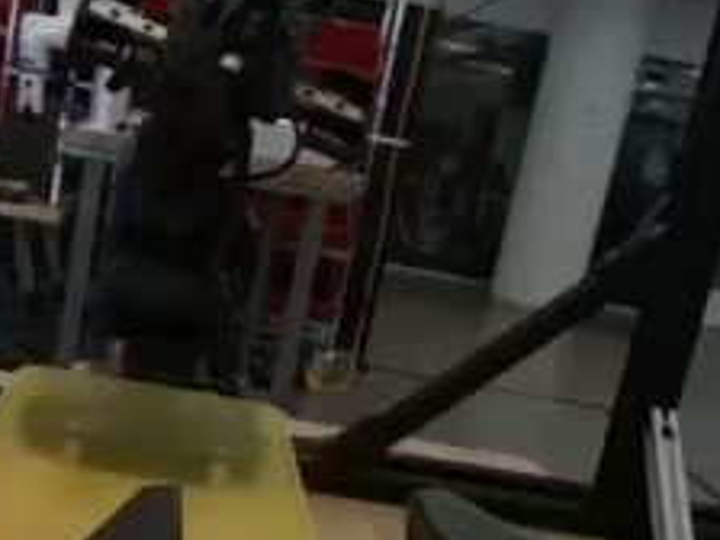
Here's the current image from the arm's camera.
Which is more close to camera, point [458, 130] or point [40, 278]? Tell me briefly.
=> It's point [40, 278].
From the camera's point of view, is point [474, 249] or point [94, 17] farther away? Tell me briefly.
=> Point [474, 249] is farther.
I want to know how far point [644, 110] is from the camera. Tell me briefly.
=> Maybe 5.12 metres.
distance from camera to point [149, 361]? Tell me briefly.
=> It's roughly 0.74 metres from the lens.
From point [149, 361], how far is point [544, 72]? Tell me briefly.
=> It comes to 4.58 metres.
